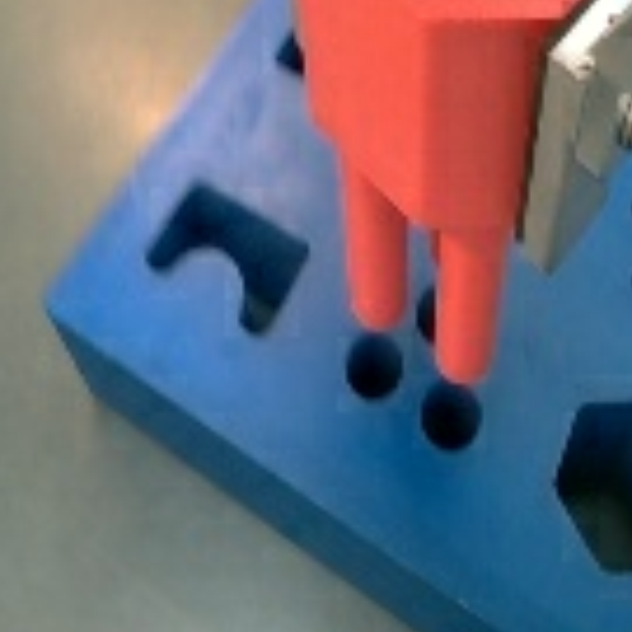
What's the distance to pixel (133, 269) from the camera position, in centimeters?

25.2

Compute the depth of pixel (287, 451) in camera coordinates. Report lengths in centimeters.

22.0

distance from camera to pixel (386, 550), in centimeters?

20.6

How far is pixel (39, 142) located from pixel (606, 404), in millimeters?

262

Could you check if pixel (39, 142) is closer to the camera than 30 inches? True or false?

true

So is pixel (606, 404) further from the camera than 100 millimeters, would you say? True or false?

true

